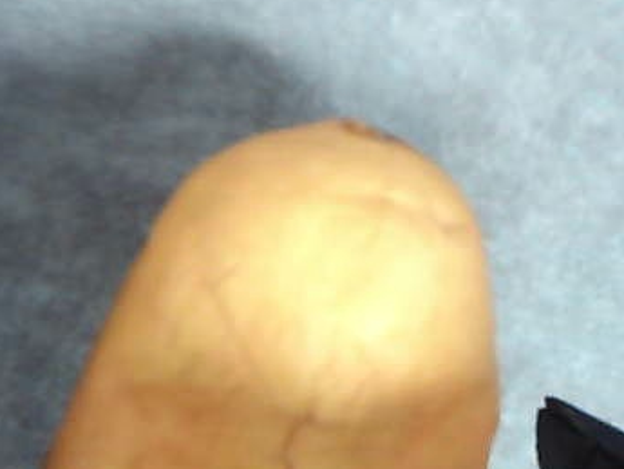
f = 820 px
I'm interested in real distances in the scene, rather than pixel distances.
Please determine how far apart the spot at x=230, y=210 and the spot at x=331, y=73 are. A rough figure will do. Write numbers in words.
Five centimetres

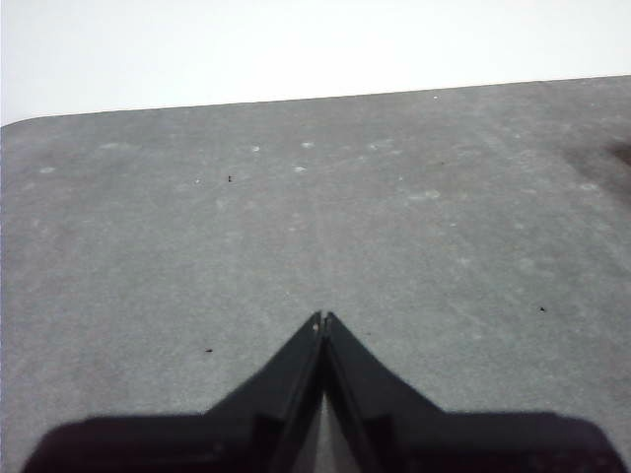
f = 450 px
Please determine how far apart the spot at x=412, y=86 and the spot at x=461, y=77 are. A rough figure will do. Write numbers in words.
Eight centimetres

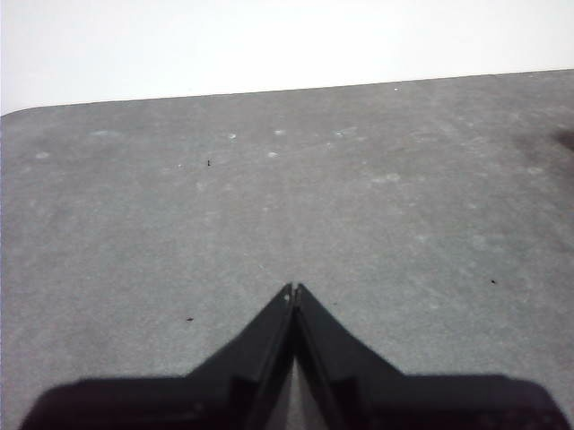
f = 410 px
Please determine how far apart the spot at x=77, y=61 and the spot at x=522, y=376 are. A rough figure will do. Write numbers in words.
Sixty-nine centimetres

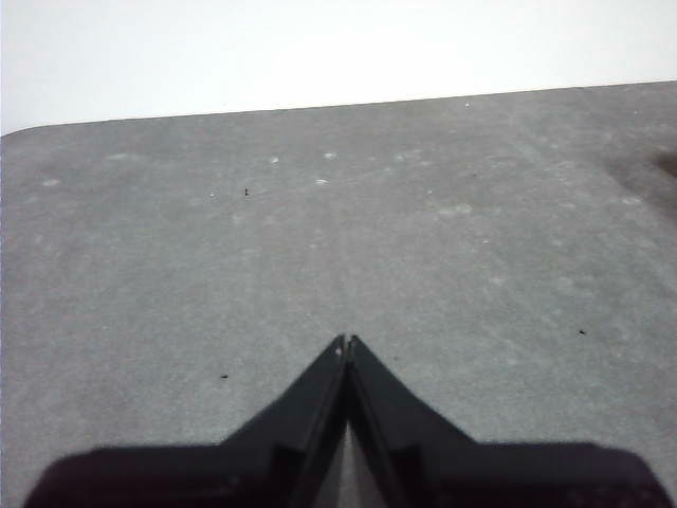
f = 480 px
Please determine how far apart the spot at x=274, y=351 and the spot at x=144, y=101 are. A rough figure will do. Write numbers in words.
Fifty-one centimetres

